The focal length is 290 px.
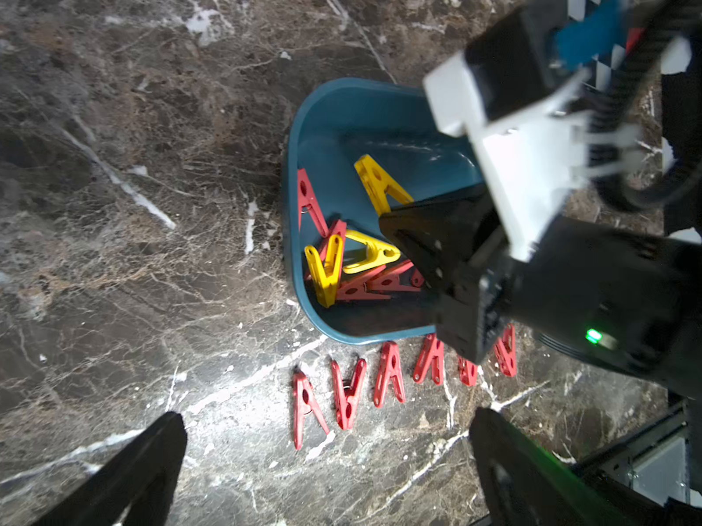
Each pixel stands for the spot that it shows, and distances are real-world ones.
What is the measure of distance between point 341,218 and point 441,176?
0.122m

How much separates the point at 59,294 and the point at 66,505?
0.172 metres

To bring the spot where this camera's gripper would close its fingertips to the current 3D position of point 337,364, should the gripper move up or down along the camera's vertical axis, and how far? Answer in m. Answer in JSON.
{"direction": "down", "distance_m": 0.033}

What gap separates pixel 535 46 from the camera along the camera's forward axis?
108mm

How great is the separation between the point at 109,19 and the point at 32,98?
6.9cm

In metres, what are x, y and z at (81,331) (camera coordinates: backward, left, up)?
(-0.177, 0.175, -0.042)

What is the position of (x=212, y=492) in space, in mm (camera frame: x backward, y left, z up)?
(-218, 106, -163)

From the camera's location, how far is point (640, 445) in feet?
1.674

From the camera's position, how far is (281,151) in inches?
9.24

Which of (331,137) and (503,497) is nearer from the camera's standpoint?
(503,497)

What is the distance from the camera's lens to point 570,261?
141mm

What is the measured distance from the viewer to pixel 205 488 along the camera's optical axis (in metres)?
0.216

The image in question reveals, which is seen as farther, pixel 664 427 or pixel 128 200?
pixel 664 427

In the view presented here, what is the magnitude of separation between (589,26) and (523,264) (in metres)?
0.088

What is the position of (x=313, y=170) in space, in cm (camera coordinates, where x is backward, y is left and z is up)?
(-24.4, 3.3, 7.3)

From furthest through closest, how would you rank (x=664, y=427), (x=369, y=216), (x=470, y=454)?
1. (x=664, y=427)
2. (x=470, y=454)
3. (x=369, y=216)

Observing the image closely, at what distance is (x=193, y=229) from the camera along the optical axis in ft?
0.676

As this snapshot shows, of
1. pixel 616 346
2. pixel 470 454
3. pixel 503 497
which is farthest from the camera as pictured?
pixel 470 454

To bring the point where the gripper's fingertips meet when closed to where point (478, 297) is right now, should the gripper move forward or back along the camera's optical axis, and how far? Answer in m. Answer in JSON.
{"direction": "forward", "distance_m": 0.045}

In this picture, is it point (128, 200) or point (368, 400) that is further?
point (368, 400)

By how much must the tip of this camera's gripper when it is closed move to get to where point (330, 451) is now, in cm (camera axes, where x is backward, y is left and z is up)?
(-16.9, 1.1, -10.8)

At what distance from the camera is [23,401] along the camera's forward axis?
0.539 feet

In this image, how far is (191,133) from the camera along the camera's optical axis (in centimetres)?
20.3

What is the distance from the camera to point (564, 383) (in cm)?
42.5

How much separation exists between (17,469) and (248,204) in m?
0.211

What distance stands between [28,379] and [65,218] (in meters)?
0.095

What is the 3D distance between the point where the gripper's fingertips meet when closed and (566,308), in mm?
117
